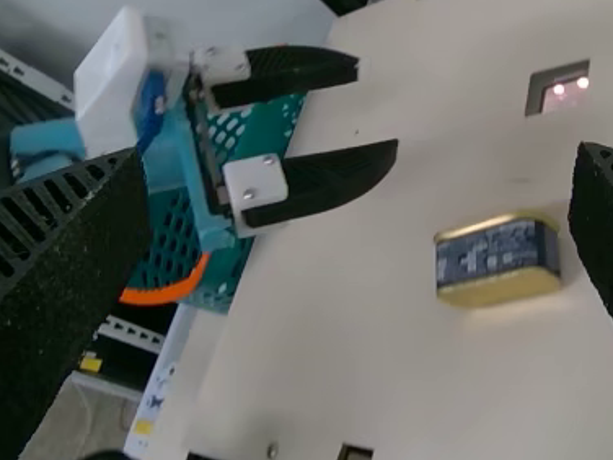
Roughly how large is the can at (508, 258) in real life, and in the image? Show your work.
Physical size: about 9.7 cm
Opposite edges: (435, 269), (560, 251)
Apparent size = sqrt((560 - 435)^2 + (269 - 251)^2) = 126 px
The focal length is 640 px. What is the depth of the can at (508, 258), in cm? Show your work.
Depth = focal length * physical size / apparent size = 640 * 9.7 / 126 = 49.3 cm
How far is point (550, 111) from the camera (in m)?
0.590
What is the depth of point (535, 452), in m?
0.443
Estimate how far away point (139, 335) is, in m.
1.329
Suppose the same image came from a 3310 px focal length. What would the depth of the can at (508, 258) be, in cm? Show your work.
Depth = focal length * physical size / apparent size = 3310 * 9.7 / 126 = 254.8 cm
